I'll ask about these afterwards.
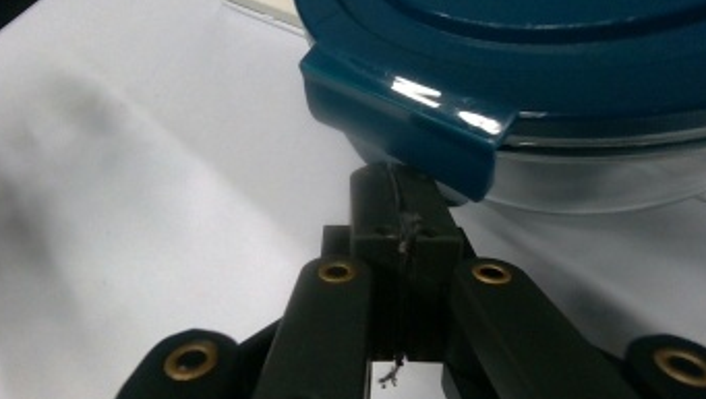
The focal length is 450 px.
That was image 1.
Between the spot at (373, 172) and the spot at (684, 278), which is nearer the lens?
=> spot at (373, 172)
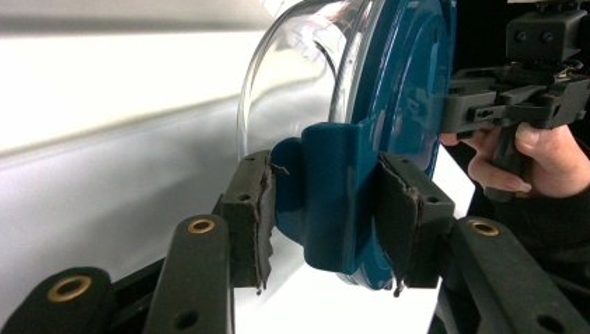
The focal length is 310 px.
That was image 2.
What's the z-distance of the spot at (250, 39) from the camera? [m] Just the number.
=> 0.328
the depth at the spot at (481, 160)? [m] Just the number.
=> 0.264
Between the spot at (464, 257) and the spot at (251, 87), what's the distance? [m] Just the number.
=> 0.124
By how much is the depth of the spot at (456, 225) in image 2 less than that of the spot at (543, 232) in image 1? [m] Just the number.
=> 0.080
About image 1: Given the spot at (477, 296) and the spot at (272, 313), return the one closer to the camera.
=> spot at (477, 296)
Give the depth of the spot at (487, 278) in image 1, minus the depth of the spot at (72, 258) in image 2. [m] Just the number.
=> -0.082
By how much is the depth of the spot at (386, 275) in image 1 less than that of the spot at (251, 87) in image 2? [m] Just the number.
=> 0.076
